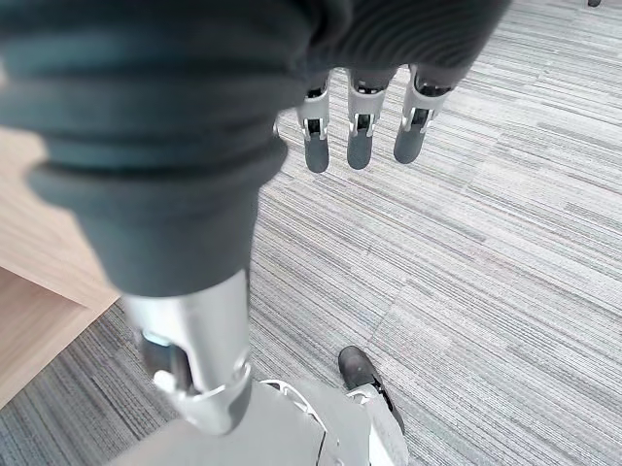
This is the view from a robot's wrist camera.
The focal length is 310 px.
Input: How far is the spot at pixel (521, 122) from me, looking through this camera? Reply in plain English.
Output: The camera sees the spot at pixel (521, 122) at a depth of 33.7 inches.
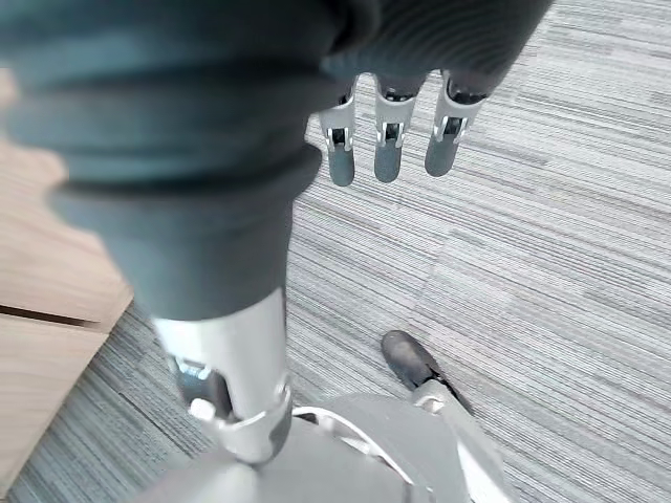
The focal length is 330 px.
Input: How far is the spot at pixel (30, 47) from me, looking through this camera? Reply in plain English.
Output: The camera sees the spot at pixel (30, 47) at a depth of 1.7 inches.
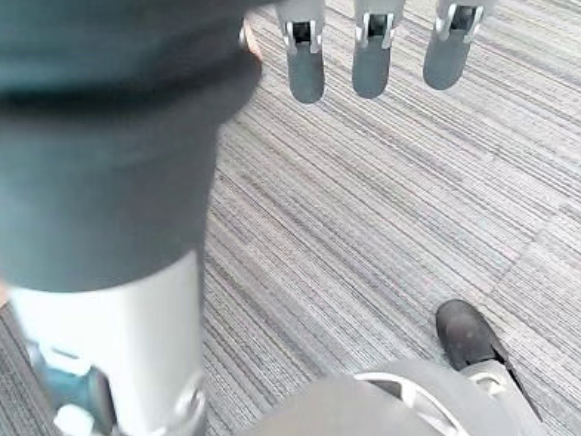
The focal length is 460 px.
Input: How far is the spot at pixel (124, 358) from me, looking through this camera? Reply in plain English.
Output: The camera sees the spot at pixel (124, 358) at a depth of 3.0 inches.
